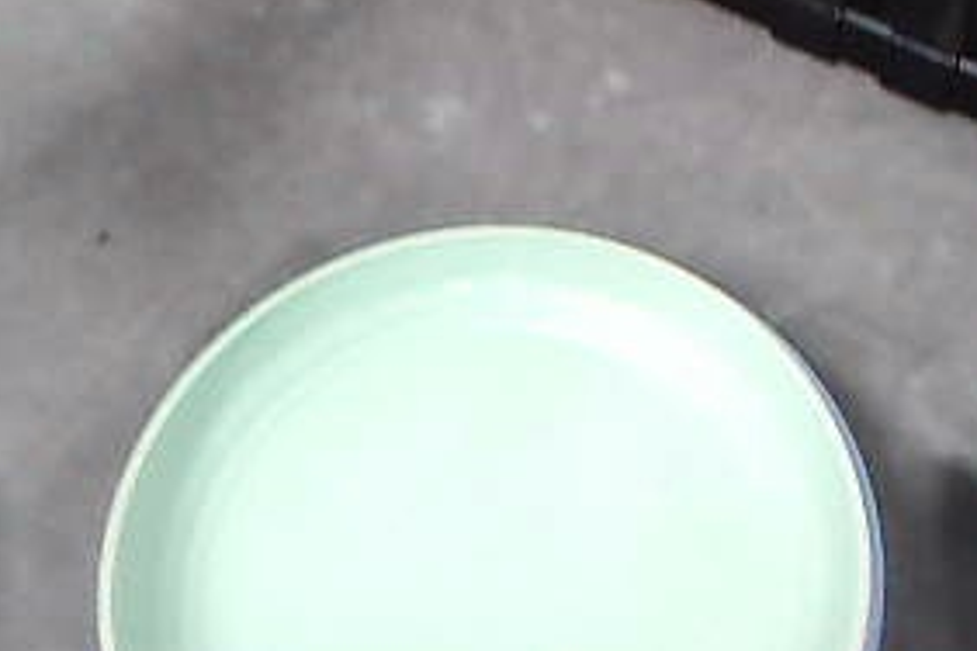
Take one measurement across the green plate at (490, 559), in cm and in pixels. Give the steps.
True size ≈ 20.8 cm
Edge pixels: (102, 593), (878, 593)
Size in the image = 878 − 102 = 776 px
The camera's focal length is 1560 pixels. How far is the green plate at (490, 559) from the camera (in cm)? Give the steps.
Depth = focal length × true size ÷ size in the image = 1560 × 20.8 ÷ 776 = 41.8 cm
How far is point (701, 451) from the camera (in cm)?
44.9
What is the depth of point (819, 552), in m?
0.416
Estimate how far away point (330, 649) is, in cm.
43.8
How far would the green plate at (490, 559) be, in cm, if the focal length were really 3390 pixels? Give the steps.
Depth = focal length × true size ÷ size in the image = 3390 × 20.8 ÷ 776 = 90.9 cm
